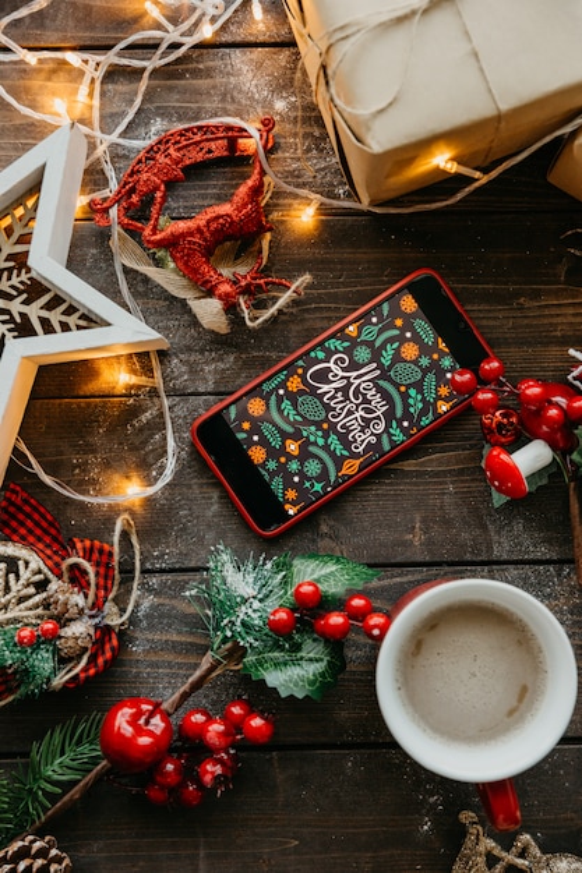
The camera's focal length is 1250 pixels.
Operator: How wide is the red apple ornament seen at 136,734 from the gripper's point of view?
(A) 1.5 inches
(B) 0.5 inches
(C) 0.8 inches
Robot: A
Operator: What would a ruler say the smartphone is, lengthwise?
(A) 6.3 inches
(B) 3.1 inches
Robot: A
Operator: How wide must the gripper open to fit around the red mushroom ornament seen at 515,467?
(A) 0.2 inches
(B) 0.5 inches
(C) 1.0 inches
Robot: C
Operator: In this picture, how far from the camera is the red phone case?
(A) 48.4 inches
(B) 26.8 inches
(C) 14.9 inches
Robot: B
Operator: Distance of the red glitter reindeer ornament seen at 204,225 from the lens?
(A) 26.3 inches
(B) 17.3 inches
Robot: A
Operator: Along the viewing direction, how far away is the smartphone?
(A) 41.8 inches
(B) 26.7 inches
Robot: B
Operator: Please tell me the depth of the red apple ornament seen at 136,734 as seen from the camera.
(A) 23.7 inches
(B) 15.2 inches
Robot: A
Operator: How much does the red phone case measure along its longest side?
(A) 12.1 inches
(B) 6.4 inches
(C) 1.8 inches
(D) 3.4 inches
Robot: B
